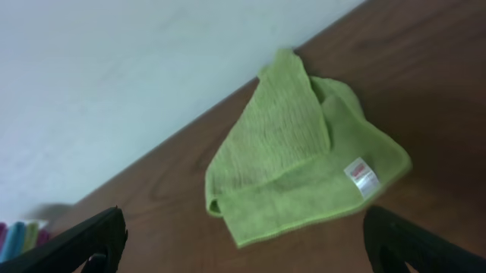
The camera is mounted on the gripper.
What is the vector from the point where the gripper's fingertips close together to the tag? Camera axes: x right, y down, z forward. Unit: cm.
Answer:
(11.8, 0.1, 15.0)
